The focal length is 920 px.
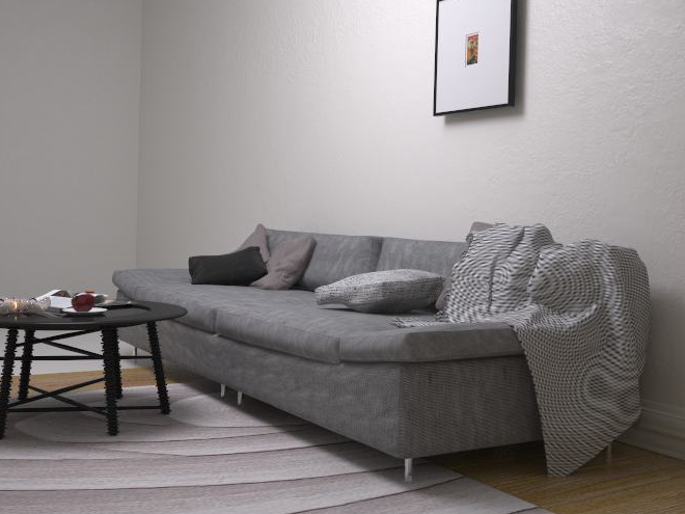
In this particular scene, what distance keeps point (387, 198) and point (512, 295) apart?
1.81m

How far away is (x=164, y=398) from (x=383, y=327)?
3.50 ft

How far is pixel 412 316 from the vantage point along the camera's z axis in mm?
3636

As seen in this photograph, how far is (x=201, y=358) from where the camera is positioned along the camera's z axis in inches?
165

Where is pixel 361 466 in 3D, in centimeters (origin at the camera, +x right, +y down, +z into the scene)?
(7, 69, 307)

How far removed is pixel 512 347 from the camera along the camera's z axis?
2.95 meters

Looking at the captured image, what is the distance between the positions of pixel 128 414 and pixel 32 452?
63 cm

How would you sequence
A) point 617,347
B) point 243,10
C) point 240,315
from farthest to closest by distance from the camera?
point 243,10, point 240,315, point 617,347

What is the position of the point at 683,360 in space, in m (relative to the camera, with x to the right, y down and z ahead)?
(1.23, 0.37, 3.28)

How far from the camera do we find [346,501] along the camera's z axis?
2.70 m

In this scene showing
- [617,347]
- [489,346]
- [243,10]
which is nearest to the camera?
[489,346]

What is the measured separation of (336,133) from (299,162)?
1.63 feet

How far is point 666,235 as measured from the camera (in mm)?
3335

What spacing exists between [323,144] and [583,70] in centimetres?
220

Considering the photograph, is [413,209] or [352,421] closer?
[352,421]

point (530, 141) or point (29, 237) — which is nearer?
point (530, 141)

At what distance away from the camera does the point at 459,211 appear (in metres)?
4.42

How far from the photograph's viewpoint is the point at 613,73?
355 centimetres

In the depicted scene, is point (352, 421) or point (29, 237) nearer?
point (352, 421)

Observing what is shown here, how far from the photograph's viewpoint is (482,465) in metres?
3.15

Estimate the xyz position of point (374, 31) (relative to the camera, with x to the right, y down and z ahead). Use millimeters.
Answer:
(176, -1257, 5090)

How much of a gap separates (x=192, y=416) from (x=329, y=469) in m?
0.94

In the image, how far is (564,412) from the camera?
3.02m
